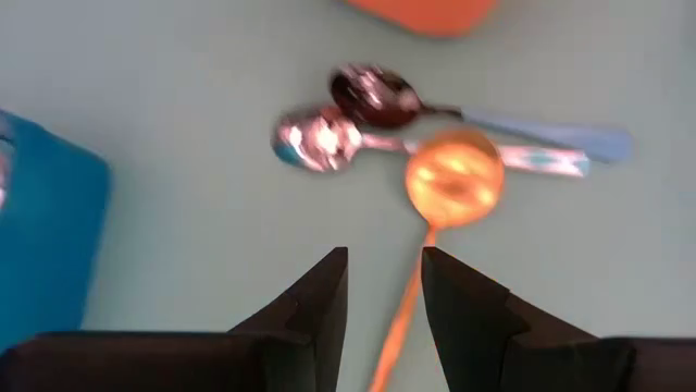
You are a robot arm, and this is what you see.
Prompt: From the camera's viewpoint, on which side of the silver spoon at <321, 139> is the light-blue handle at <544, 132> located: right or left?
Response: right

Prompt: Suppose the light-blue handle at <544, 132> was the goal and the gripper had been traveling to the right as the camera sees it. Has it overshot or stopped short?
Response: stopped short

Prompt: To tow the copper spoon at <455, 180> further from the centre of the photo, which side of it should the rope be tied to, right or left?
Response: right

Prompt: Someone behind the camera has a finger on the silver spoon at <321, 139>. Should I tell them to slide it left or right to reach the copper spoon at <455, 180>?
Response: right

